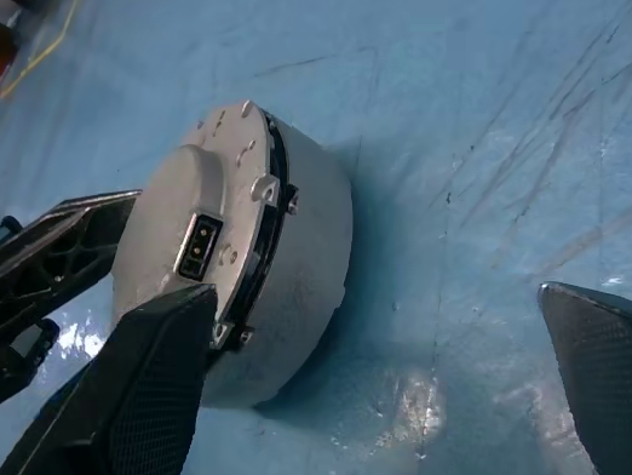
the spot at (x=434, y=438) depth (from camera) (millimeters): 119
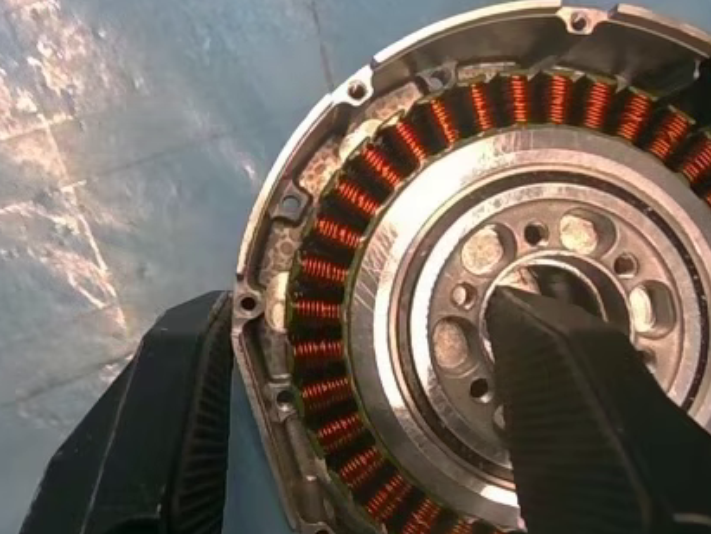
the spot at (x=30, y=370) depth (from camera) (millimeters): 113
